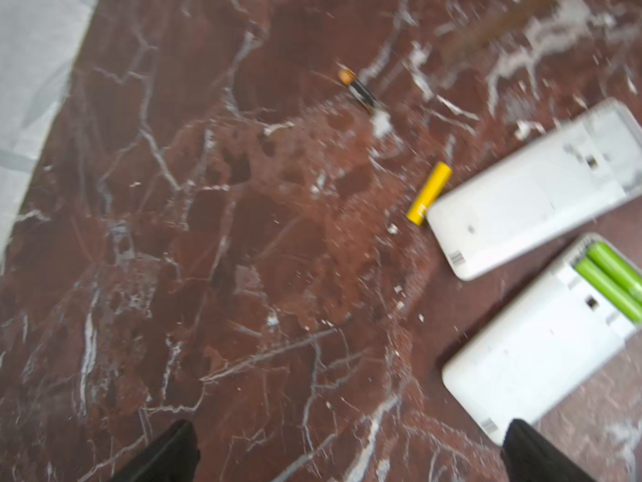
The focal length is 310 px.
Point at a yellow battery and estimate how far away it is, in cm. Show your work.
Pixel: (441, 173)
Edge pixels: (412, 221), (446, 165)
Size in pixels = sqrt((446 - 412)**2 + (221 - 165)**2) = 66 px
Physical size ~ 4.3 cm
Distance from the camera = focal length * physical size / size in pixels = 310 * 4.3 / 66 = 20.2 cm
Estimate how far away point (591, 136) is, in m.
0.191
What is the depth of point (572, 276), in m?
0.188
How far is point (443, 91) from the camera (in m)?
0.229
